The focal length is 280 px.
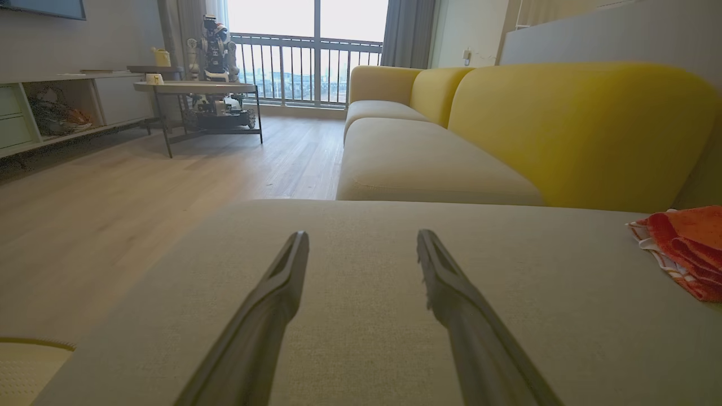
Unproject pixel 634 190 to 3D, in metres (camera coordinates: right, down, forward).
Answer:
(0.686, -0.012, 0.661)

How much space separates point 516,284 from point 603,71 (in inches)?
27.25

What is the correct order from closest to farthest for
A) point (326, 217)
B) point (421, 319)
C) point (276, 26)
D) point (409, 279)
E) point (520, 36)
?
1. point (421, 319)
2. point (409, 279)
3. point (326, 217)
4. point (520, 36)
5. point (276, 26)

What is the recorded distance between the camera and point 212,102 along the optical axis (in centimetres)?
265.6

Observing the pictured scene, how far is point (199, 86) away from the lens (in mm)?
1777

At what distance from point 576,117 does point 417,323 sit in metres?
0.75

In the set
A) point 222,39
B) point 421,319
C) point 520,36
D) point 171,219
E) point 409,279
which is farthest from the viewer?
point 222,39

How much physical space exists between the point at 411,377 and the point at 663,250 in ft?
1.28

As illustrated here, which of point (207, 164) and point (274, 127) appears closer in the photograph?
point (207, 164)

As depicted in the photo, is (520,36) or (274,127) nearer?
(520,36)

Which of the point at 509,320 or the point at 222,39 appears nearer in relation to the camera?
the point at 509,320

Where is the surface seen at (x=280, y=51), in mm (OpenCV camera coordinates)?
(-1052, -1916, 3642)

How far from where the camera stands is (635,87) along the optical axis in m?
0.59

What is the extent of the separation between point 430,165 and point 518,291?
53.6 centimetres

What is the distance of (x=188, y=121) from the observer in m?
2.48

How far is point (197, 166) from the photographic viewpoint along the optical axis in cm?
176.1

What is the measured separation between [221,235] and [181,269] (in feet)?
0.26

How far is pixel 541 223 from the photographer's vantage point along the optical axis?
1.460 feet

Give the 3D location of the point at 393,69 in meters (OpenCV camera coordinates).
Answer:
(0.331, -1.243, 2.715)

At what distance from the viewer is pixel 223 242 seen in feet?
1.27

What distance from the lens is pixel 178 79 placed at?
100.75 inches

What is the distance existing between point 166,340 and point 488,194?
2.376 feet

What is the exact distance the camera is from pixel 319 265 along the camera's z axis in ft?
1.09
